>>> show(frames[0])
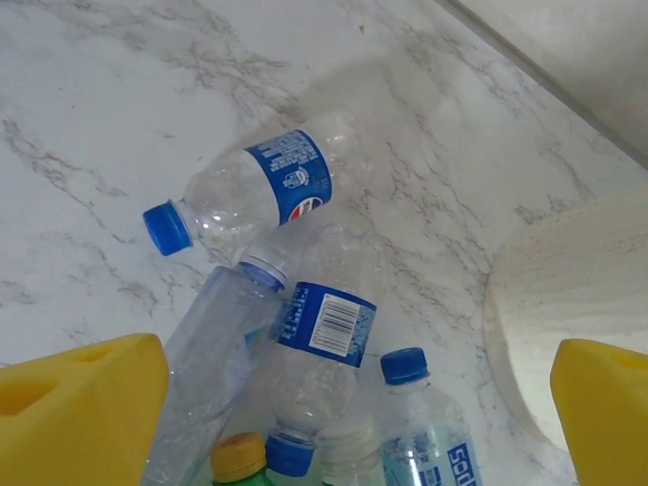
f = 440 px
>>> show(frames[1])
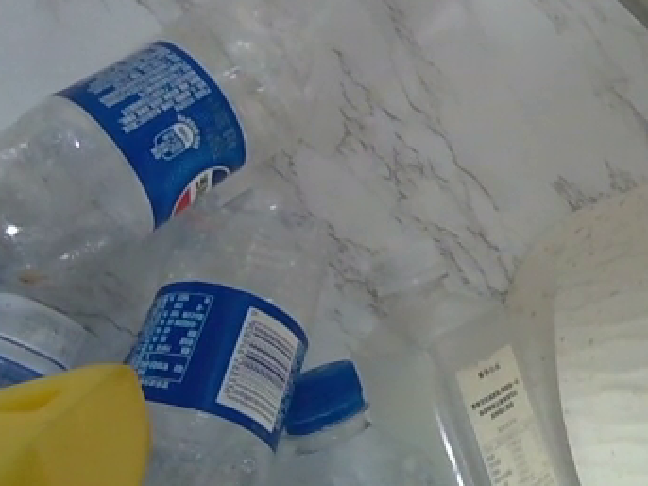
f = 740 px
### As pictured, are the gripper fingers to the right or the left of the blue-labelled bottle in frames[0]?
left

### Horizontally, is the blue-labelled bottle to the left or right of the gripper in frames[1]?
left

